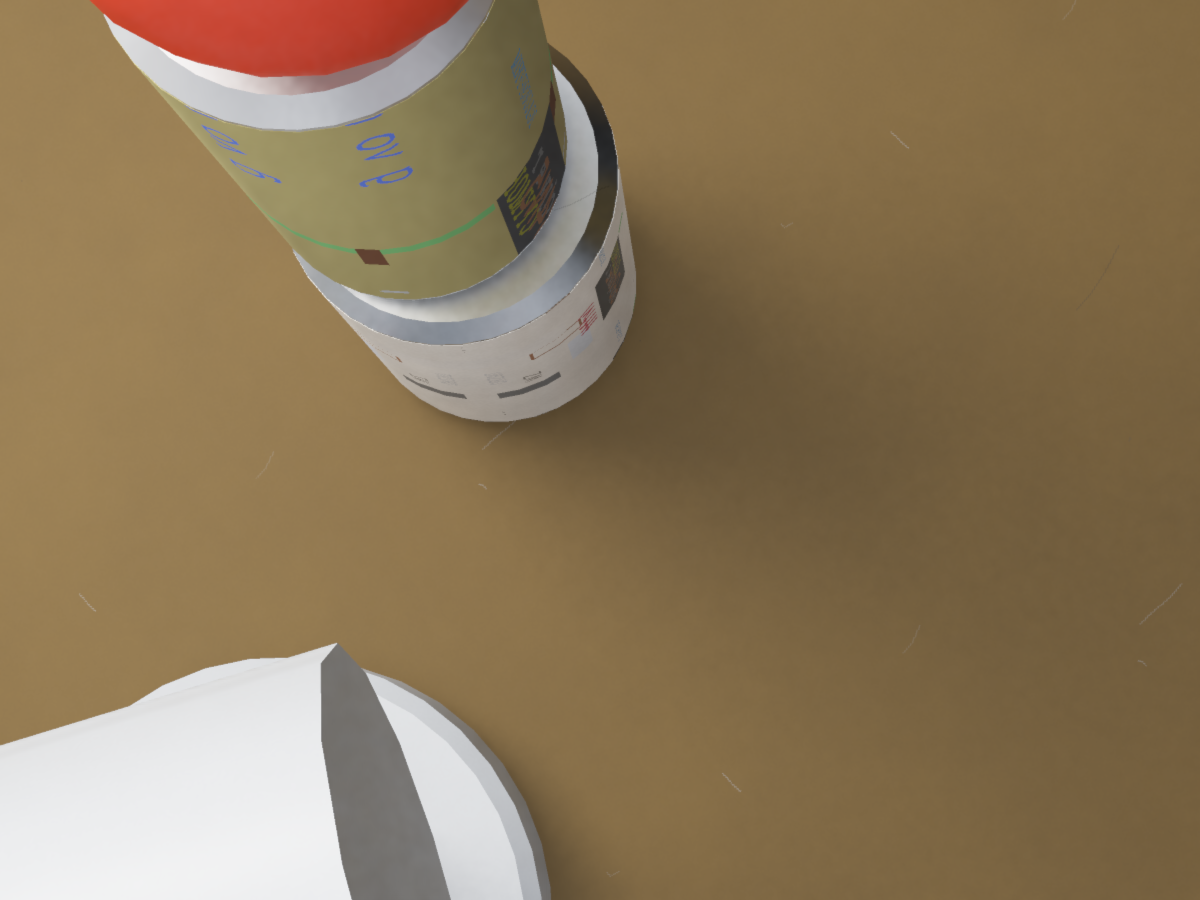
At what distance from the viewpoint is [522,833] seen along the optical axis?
461mm

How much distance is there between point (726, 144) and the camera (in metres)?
0.517

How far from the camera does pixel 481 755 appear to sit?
1.527 feet

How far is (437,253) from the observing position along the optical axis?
0.366 metres

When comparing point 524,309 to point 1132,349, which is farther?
point 1132,349

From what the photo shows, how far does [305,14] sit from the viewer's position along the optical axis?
0.237m

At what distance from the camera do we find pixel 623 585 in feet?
1.643

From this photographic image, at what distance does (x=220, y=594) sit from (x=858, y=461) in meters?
0.174

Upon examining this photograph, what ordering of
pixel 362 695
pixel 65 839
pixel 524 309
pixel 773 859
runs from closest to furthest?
pixel 65 839, pixel 362 695, pixel 524 309, pixel 773 859

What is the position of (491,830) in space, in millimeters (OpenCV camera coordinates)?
(-26, 92, 459)

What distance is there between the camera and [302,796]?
1.002 ft

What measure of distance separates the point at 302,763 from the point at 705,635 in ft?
0.668

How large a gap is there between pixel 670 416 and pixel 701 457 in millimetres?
14

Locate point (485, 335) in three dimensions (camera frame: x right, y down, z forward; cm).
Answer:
(-2.4, -2.4, 40.3)

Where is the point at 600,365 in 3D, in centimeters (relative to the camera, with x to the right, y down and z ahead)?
(0.0, -2.2, 49.4)

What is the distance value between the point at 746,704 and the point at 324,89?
0.257 meters

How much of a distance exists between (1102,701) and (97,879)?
281 millimetres

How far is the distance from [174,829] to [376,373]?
22.3 cm

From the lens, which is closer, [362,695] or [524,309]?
[362,695]

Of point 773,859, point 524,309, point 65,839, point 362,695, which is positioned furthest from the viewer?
point 773,859

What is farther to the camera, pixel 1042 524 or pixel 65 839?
pixel 1042 524

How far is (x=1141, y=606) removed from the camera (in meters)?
0.492

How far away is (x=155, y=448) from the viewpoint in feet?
1.684
